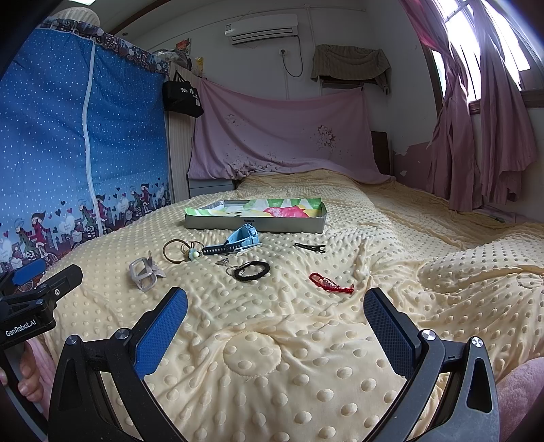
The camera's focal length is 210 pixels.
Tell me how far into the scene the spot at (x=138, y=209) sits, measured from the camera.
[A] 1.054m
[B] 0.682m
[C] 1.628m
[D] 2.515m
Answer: [A] 1.054m
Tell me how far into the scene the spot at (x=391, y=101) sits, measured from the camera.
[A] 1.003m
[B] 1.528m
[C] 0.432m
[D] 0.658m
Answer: [B] 1.528m
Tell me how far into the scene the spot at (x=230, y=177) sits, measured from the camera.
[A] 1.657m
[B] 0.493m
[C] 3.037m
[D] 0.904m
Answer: [A] 1.657m
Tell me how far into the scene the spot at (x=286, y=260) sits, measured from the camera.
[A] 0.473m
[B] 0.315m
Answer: [B] 0.315m
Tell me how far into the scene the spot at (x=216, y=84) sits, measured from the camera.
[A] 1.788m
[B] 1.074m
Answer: [A] 1.788m
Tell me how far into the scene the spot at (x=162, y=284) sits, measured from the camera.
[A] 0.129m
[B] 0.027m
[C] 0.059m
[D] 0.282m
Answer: [D] 0.282m
